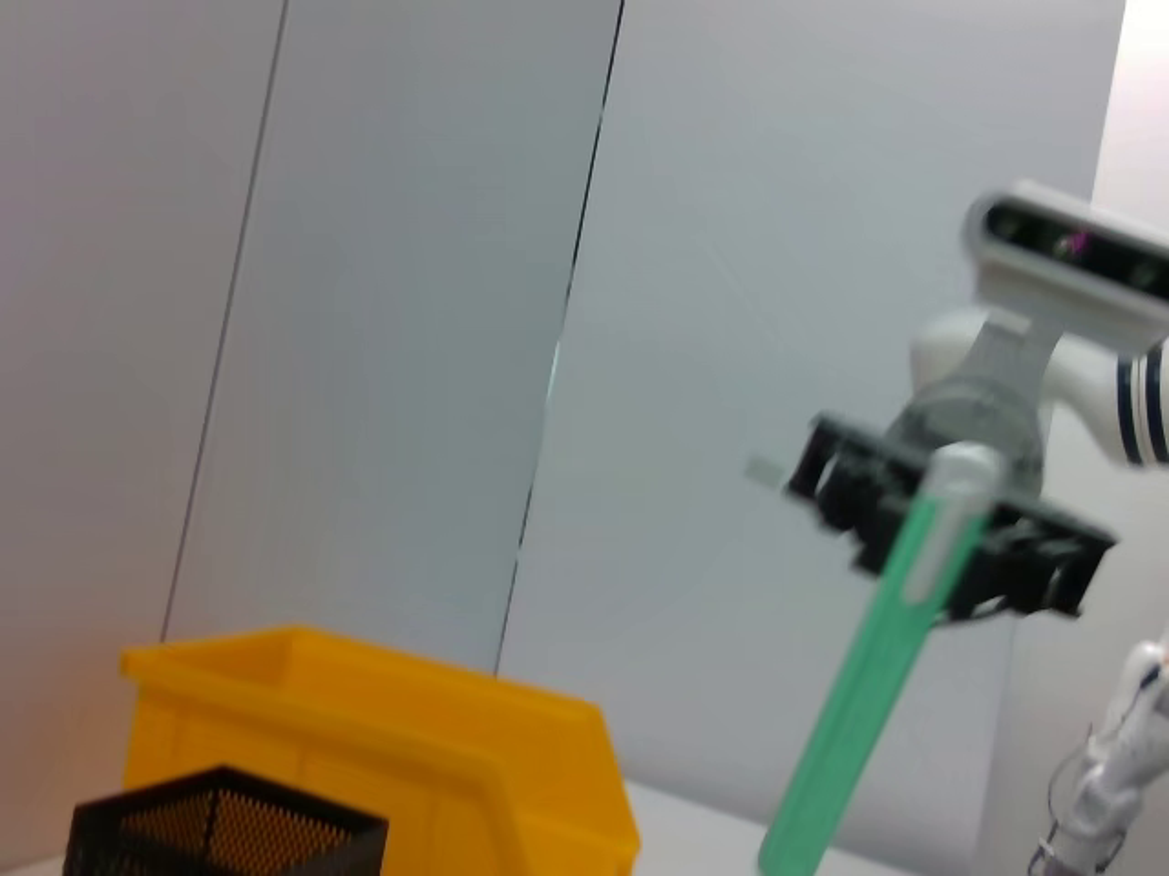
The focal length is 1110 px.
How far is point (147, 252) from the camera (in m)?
0.548
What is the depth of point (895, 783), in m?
0.844
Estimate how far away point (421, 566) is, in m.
0.829
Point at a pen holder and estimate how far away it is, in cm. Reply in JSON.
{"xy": [221, 831], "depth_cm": 39.9}
